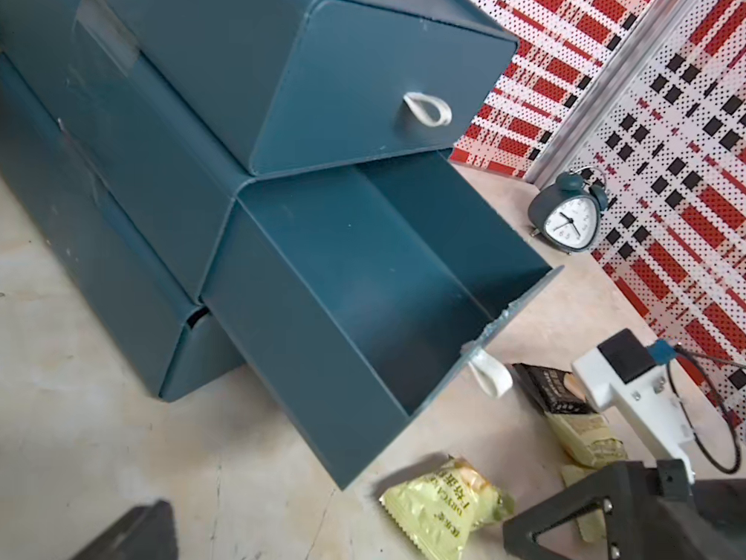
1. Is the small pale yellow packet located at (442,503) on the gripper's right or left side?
Should be right.
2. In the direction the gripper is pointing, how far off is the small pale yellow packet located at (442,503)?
14.0 centimeters along the approach axis.
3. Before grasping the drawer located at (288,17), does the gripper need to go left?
Yes.
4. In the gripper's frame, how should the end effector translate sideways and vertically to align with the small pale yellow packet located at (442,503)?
Go 2.4 centimeters to the right and 17.6 centimeters down.
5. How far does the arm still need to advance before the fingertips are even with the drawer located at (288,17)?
Roughly 11.8 centimeters ahead of the tips.
